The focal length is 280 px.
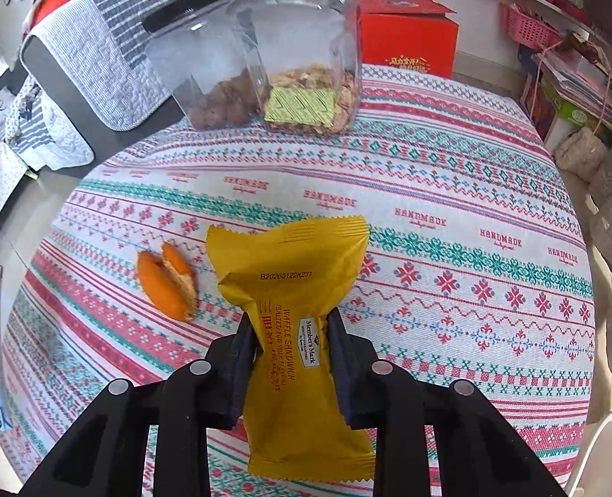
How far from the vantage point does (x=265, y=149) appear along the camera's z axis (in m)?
0.236

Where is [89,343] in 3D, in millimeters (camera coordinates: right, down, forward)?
(-180, 80, 167)

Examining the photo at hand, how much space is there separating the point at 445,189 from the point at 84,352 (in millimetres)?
329

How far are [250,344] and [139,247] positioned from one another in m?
0.168

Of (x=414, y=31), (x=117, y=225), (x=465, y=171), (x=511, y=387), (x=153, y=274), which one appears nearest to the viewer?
(x=511, y=387)

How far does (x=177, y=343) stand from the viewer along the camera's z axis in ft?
0.544

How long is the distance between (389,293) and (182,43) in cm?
26.5

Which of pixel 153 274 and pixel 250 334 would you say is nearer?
pixel 250 334

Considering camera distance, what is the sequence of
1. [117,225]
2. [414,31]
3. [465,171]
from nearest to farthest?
[465,171]
[117,225]
[414,31]

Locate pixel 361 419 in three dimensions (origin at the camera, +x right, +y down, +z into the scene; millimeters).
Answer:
(16, 48, 65)

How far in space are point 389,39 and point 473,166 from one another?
50.7cm

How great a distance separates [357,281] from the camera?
0.174 m

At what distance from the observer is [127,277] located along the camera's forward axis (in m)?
0.194

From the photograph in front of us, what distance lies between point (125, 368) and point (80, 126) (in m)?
0.521

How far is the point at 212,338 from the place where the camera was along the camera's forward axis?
16.6 centimetres

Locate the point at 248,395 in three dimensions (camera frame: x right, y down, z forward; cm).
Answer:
(-2.2, 5.9, 9.7)

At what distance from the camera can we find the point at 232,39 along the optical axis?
0.189 m

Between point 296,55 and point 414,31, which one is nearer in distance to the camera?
point 296,55

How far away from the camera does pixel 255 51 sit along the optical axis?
189 mm

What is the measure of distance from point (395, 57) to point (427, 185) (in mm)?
545

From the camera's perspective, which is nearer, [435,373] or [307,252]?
[307,252]

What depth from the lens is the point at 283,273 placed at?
0.355 feet

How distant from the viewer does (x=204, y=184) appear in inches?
9.02
